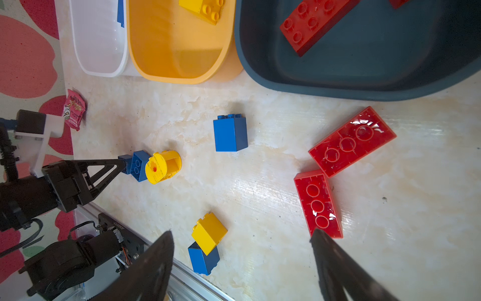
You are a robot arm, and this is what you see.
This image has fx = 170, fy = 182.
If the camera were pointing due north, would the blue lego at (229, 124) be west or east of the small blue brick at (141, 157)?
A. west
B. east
B. east

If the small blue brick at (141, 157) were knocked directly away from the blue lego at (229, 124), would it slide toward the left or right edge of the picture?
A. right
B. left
B. left

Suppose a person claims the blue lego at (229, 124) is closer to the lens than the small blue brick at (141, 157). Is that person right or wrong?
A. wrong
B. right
B. right

